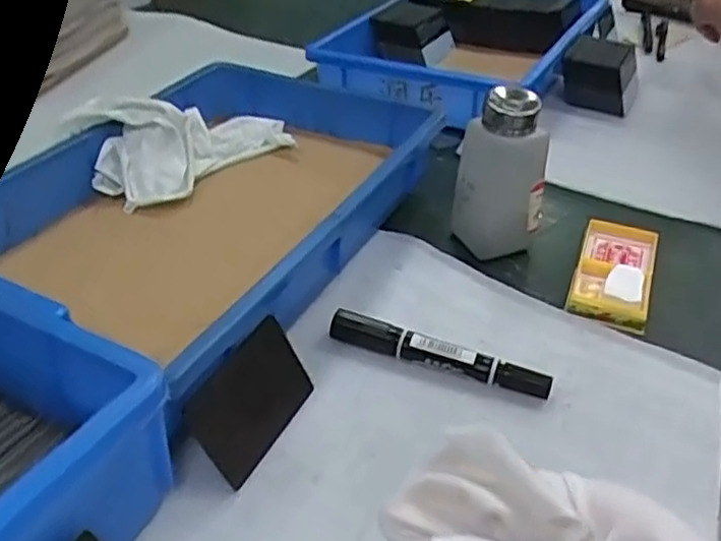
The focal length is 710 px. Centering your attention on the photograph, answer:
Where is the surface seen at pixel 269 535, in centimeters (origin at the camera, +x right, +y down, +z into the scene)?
(-4.6, 13.5, 35.9)

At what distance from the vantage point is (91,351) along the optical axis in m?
0.324

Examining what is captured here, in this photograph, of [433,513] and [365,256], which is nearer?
[433,513]

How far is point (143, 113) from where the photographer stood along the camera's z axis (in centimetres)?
55.3

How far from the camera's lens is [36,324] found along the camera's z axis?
0.335 m

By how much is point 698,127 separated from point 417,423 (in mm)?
500

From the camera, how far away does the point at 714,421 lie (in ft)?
1.421

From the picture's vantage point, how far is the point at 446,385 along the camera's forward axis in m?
0.443

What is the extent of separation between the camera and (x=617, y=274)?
51.8cm

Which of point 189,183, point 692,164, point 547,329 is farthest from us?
point 692,164

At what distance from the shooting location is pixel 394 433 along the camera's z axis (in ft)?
1.356

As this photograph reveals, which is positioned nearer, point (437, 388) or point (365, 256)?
point (437, 388)

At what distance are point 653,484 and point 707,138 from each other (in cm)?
44.6

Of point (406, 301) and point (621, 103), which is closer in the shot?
point (406, 301)

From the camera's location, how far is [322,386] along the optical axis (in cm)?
43.8

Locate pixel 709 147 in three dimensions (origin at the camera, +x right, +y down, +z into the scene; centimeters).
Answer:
(34.9, -12.3, 70.6)

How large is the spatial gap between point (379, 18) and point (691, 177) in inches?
14.74

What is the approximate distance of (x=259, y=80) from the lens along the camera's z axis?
0.645 metres

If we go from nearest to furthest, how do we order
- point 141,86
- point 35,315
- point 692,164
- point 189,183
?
point 35,315
point 189,183
point 692,164
point 141,86

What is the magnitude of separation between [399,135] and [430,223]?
0.080 metres

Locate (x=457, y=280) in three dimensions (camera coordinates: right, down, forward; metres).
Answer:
(0.071, 0.007, 0.522)

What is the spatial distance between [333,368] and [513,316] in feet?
0.449

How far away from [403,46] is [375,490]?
0.564 m
